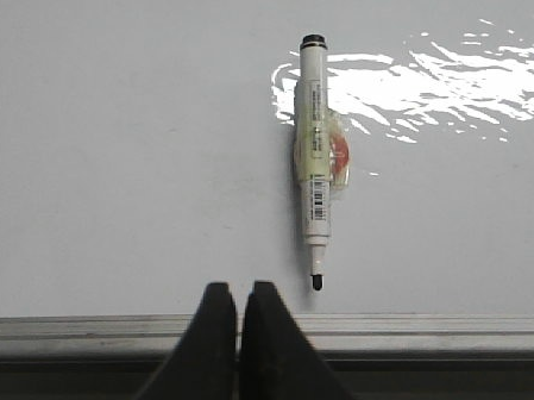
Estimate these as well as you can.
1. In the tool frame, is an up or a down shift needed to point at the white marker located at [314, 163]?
down
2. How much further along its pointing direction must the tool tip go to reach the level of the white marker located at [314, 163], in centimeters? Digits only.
18.2
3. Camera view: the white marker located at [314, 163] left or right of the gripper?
right
